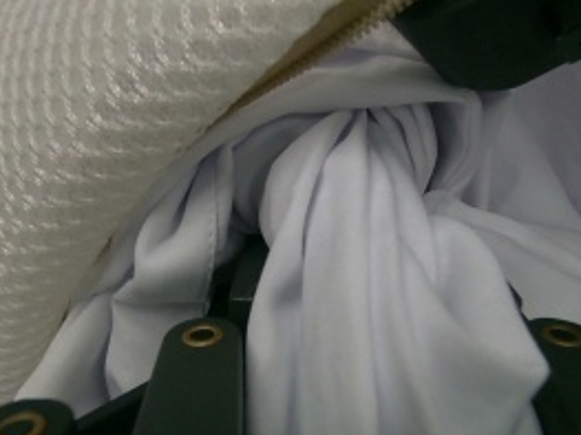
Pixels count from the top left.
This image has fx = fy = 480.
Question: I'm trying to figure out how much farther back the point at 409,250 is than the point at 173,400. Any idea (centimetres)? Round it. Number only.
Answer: 2

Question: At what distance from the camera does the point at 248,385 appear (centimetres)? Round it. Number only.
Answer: 7

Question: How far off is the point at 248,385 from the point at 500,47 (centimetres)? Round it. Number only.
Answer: 6

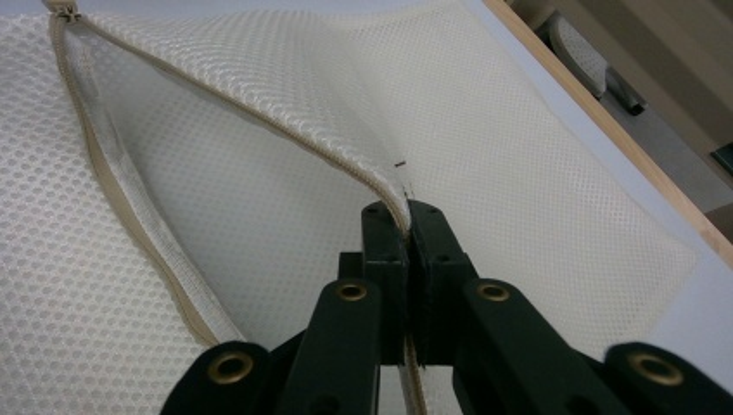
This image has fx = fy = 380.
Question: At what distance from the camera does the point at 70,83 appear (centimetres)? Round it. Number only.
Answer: 16

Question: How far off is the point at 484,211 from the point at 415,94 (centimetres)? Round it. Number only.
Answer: 10

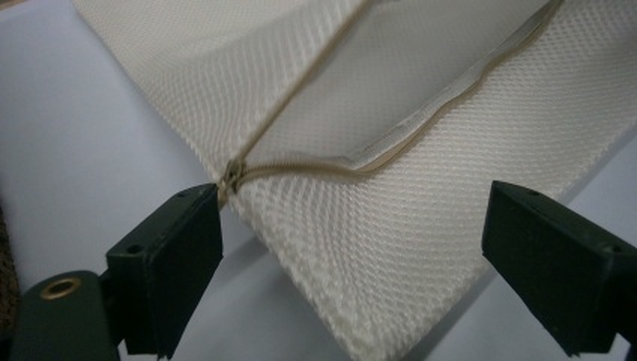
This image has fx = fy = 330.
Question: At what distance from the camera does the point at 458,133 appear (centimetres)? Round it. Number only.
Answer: 16

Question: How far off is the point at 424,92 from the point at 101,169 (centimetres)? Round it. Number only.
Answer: 18

